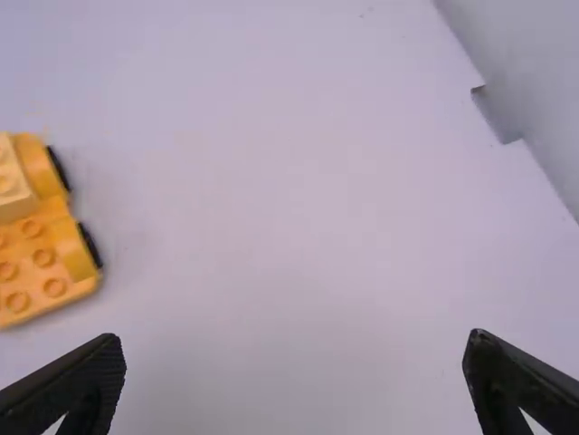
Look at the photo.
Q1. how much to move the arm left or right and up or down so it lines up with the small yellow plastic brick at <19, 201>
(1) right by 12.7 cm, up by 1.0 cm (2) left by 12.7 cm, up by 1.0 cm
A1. 2

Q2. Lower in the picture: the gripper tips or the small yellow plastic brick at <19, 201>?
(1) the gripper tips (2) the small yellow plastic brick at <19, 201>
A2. 1

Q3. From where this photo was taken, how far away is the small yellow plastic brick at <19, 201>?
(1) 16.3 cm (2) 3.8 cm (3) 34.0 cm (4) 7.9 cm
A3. 1

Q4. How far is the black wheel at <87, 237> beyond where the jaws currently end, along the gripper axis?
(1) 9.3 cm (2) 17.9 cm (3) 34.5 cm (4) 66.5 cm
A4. 1

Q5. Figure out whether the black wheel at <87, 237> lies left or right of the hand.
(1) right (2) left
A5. 2

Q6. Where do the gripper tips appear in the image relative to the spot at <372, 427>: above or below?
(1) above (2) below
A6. 1

